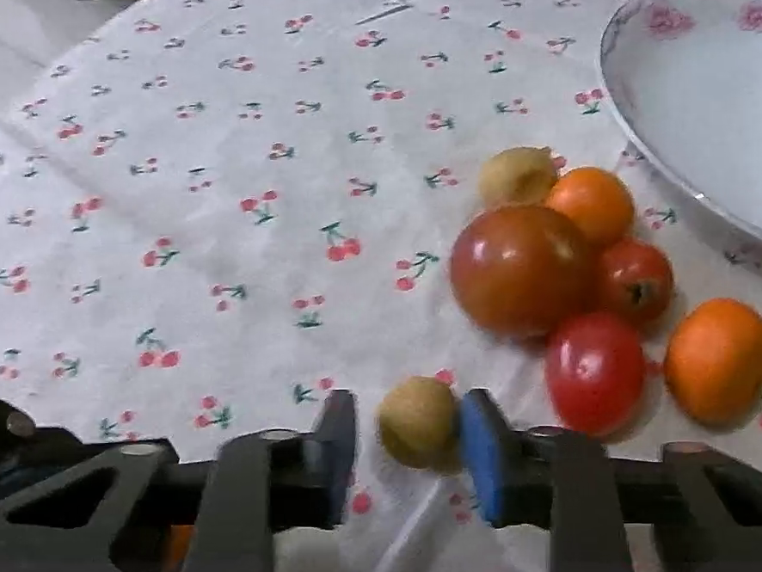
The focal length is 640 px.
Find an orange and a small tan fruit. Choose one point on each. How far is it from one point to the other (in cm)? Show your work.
Orange: pixel (720, 354), depth ≈ 16.0 cm
Small tan fruit: pixel (519, 176), depth ≈ 21.8 cm
Difference across the image ≈ 7.2 cm
Depth difference = 21.8 − 16.0 = 5.8 cm
Distance = √(difference across the image² + depth difference²) = √(7.2² + 5.8²) = 9.2 cm
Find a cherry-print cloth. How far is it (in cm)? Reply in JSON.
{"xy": [209, 223], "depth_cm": 23.7}
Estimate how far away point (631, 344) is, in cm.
17.0
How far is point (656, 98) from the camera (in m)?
0.26
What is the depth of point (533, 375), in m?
0.19
